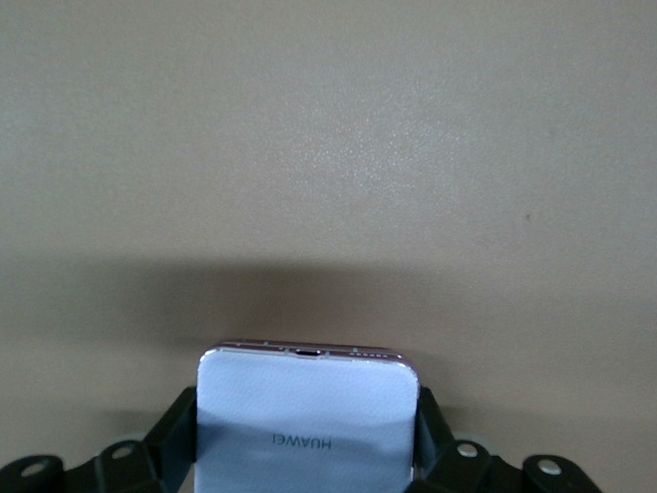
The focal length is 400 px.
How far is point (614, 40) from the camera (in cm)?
14.1
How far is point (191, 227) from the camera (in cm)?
14.2
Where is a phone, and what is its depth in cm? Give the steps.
Pixel: (295, 418)
Endpoints: (197, 415), (414, 421)
Size in pixels = √((414 - 197)² + (421 - 415)²) = 217 px
Real size ≈ 7.2 cm
Distance from the camera = focal length · real size / size in pixels = 400 · 7.2 / 217 = 13.3 cm
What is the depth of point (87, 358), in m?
0.144
